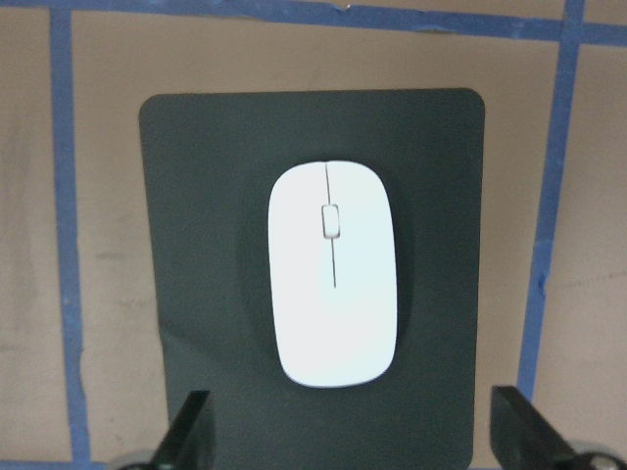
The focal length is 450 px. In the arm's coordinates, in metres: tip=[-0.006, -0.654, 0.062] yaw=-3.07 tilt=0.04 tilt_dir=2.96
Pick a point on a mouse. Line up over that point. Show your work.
Mouse: pixel (331, 257)
Spot straight below the gripper: (337, 347)
Gap right in the picture ≈ -0.003 m
Gap up in the picture ≈ 0.044 m
Picture right, in the arm's axes = (cos(yaw), sin(yaw)) = (cos(-3.07), sin(-3.07)) = (-0.997, -0.072)
Picture up, in the arm's axes = (-sin(yaw), cos(yaw)) = (0.072, -0.997)
Move = gap right × picture right + gap up × picture up = -0.003 × (-0.997, -0.072) + 0.044 × (0.072, -0.997) = (0.006, -0.044) m
New position = tip + move = (-0.006, -0.654) + (0.006, -0.044) = (0.000, -0.698) m
Length of the move = √(0.006² + (-0.044)²) = 0.044 m
Already lined up (within 0.02 m)? 0.044 ≥ 0.02, so no
